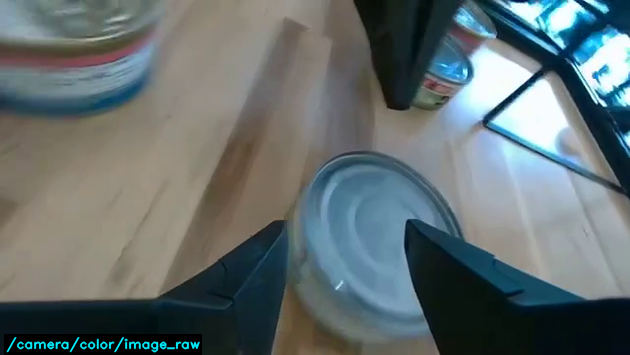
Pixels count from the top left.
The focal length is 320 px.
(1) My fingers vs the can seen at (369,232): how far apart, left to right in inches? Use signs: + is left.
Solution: -0.4
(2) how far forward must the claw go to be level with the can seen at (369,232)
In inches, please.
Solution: 1.0
